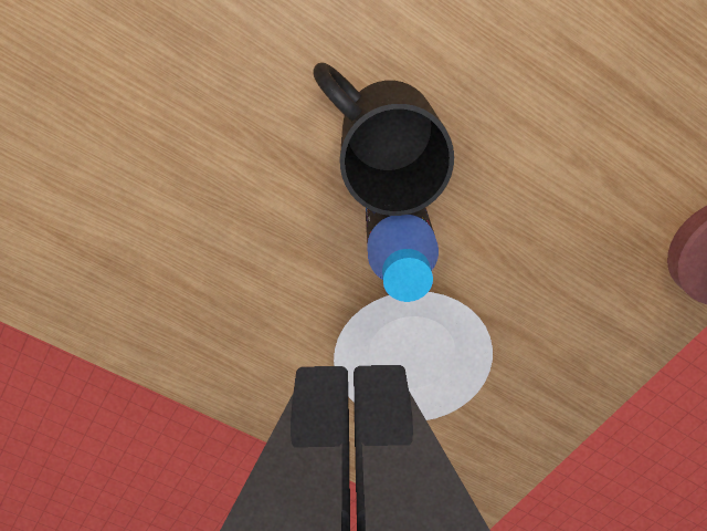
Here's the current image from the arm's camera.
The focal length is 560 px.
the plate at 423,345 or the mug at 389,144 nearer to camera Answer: mug
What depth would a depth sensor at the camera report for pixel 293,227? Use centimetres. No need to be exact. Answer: 46
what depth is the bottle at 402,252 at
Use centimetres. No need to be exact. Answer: 34
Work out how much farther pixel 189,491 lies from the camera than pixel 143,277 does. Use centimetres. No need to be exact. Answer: 103
